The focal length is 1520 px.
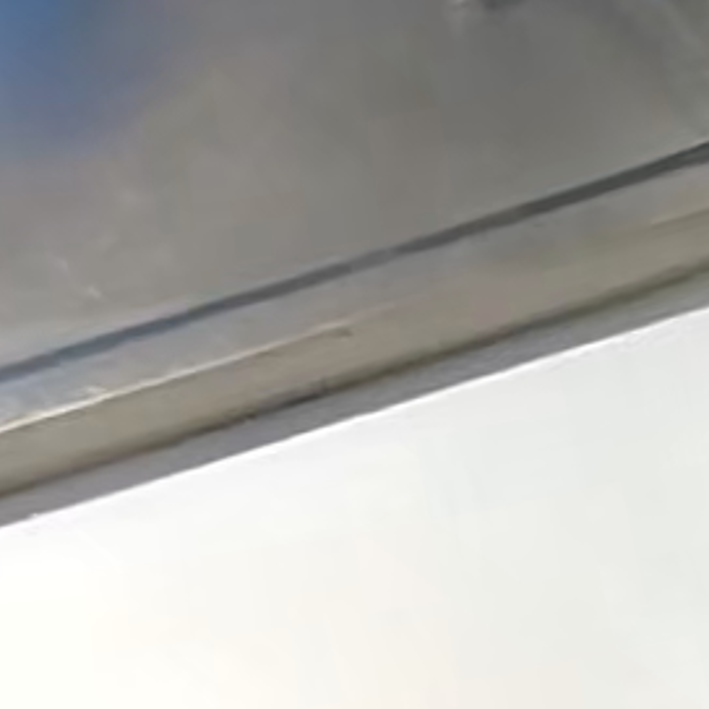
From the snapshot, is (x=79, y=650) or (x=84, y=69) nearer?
(x=79, y=650)

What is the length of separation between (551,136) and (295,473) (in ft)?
0.641

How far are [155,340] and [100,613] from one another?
0.113m

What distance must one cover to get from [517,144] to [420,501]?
17.0 centimetres

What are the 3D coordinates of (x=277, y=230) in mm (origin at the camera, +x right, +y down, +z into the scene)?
(-33, -52, 642)

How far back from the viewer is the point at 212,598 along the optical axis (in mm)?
621

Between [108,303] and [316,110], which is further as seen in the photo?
[316,110]

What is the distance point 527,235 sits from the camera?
2.047 ft

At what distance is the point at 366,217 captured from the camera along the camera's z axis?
25.68 inches

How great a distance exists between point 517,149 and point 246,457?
191mm

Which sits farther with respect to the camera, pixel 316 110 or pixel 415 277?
pixel 316 110

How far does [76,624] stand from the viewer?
613mm

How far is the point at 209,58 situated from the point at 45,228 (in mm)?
115

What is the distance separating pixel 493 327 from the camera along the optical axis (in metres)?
0.638

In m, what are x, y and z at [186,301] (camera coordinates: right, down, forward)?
(-0.069, -0.022, 0.621)

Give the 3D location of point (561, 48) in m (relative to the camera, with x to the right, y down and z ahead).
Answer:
(0.096, -0.142, 0.704)

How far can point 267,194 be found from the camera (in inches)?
25.98

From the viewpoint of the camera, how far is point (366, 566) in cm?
63.9

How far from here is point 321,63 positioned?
0.704m

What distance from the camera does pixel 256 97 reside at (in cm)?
69.3

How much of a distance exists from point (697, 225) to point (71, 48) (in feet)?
0.998
